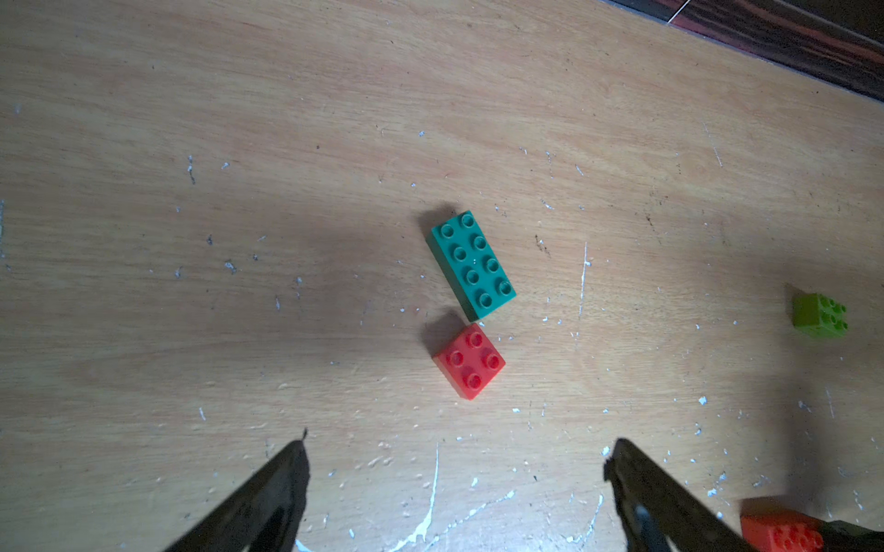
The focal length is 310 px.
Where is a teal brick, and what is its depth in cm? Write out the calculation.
Position in the image: (474, 273)
Opposite edges: (446, 221), (494, 310)
Size in pixels = sqrt((494 - 446)**2 + (310 - 221)**2) = 101 px
Actual size ~ 6.3 cm
Depth = focal length * actual size / size in pixels = 310 * 6.3 / 101 = 19.3 cm
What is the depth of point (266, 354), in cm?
17.6
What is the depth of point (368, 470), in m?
0.178
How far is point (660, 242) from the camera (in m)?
0.283
